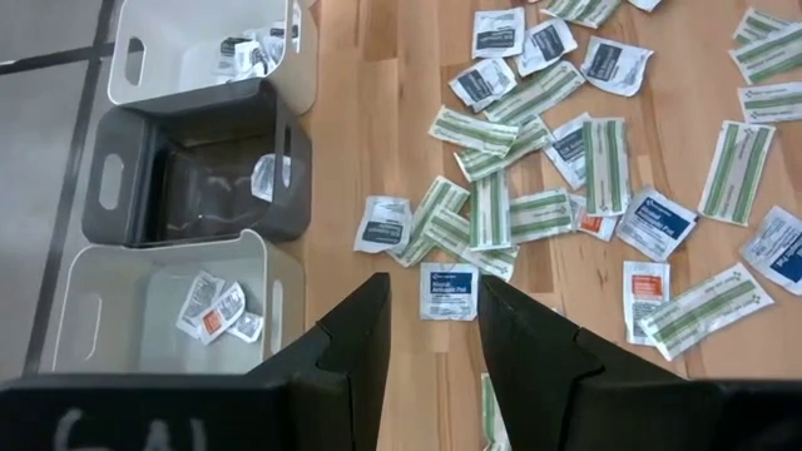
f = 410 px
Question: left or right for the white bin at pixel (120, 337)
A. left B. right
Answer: A. left

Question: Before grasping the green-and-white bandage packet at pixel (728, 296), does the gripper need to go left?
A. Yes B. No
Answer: B. No

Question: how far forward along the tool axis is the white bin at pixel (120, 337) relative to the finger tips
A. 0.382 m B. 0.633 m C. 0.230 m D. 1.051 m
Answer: C. 0.230 m

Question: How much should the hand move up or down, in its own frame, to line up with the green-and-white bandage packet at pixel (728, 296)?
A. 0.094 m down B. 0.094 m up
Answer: A. 0.094 m down

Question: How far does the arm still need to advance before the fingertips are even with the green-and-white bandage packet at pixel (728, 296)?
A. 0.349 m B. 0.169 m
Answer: B. 0.169 m

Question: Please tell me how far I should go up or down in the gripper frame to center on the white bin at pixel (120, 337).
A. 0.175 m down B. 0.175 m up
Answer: A. 0.175 m down

